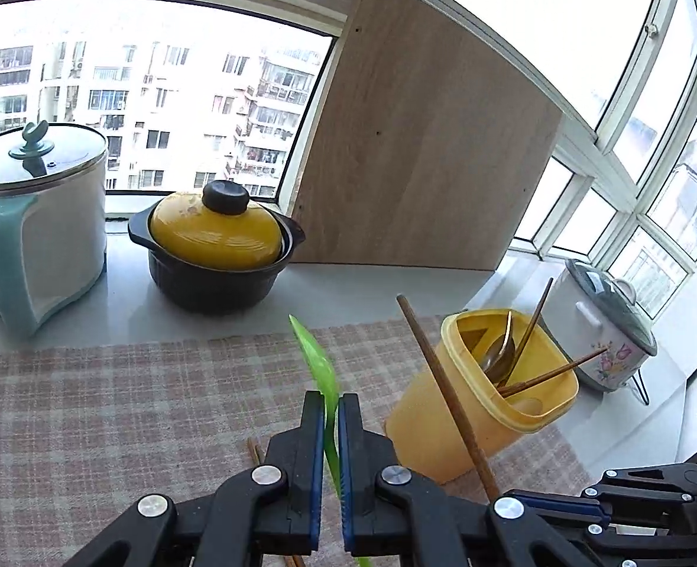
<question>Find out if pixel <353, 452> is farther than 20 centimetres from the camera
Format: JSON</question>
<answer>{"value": false}</answer>
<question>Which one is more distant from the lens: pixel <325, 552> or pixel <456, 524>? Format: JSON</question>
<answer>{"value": "pixel <325, 552>"}</answer>
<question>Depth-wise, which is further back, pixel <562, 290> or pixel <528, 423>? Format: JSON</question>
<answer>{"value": "pixel <562, 290>"}</answer>
